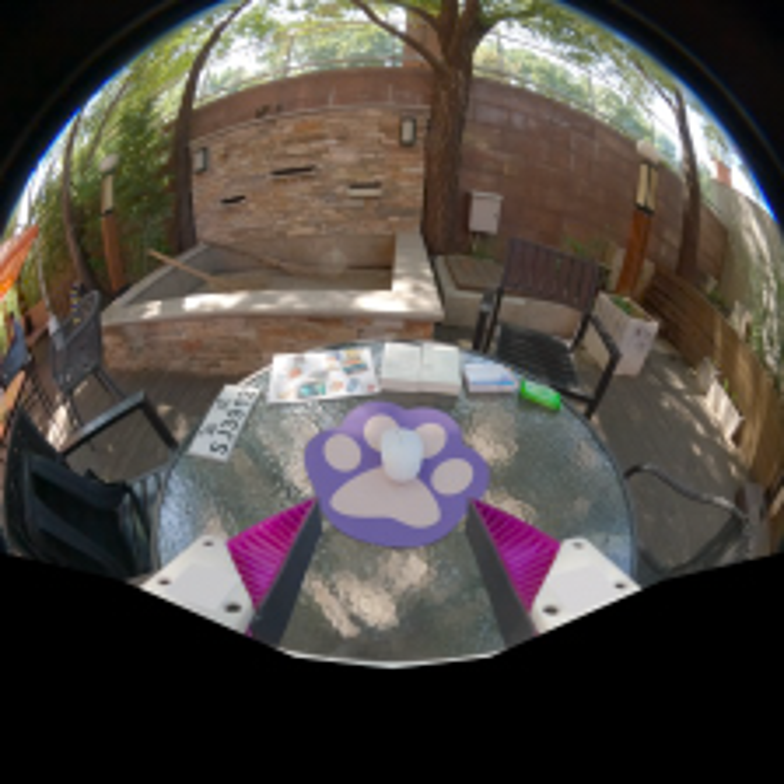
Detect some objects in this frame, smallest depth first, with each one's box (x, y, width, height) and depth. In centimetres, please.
purple paw-shaped mat: [304, 402, 186, 144]; 40.7 cm
white computer mouse: [382, 427, 42, 56]; 42.8 cm
green plastic object: [518, 378, 42, 32]; 55.5 cm
open book: [382, 343, 80, 53]; 58.9 cm
black metal chair: [472, 238, 148, 178]; 126.8 cm
white planter box: [584, 290, 74, 84]; 168.4 cm
white electrical box: [469, 192, 35, 42]; 269.5 cm

